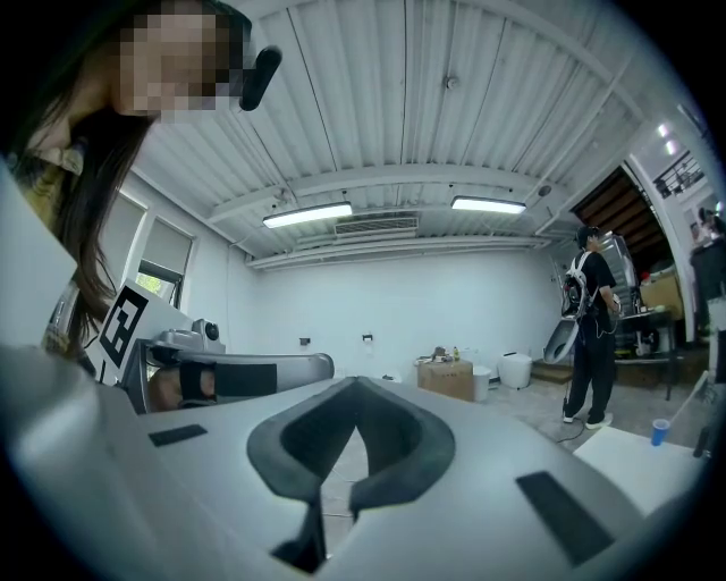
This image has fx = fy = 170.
**How far from the surface at x=313, y=251 is the surface at x=395, y=144?**
approx. 1.93 metres

**For this image, determine the depth of the surface at x=486, y=312.**
approx. 2.66 metres

**What's the distance to the surface at x=455, y=304 from the camera position?**
approx. 2.77 metres

**The surface at x=467, y=233 vs the surface at x=501, y=389: is the first one farther from the camera? True or false?**
true

**Need the farther of the surface at x=313, y=251 and the surface at x=395, y=144 from the camera.**
the surface at x=313, y=251

**I'd like the distance from the camera to the surface at x=287, y=312.**
approx. 3.10 metres

